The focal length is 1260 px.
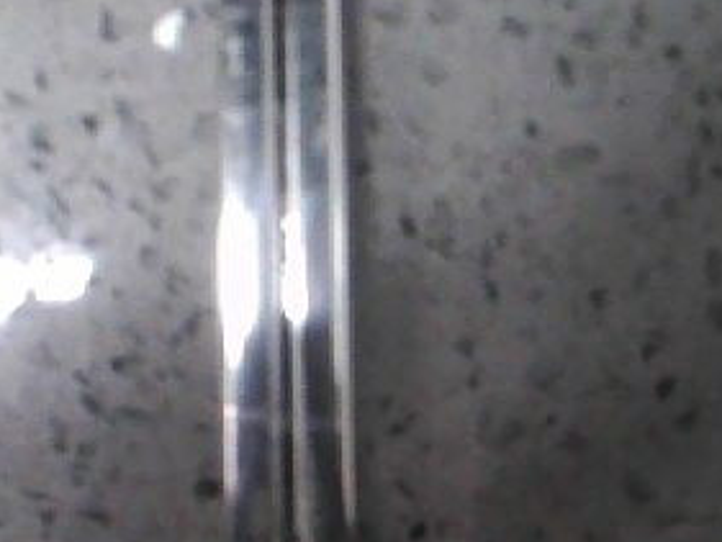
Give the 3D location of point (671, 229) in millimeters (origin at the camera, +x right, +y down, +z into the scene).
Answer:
(28, -4, 117)

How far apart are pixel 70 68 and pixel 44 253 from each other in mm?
16

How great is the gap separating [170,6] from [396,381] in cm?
3.9

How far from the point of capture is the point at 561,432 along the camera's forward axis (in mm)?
120

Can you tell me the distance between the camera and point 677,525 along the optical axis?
123 mm

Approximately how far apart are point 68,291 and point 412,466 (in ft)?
0.12

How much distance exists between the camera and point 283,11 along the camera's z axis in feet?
0.36

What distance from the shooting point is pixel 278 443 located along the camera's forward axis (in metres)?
0.12

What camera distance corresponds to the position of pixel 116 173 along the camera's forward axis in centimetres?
11.1

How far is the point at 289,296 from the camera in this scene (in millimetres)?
114

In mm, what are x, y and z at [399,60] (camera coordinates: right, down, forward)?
(3, -18, 111)

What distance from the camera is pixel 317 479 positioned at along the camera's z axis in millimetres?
118

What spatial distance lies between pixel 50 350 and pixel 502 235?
4.2cm

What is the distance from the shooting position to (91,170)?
4.34 inches

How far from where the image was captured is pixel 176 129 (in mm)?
110

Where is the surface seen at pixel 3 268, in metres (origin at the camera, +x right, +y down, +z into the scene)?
(-0.032, 0.000, 0.111)
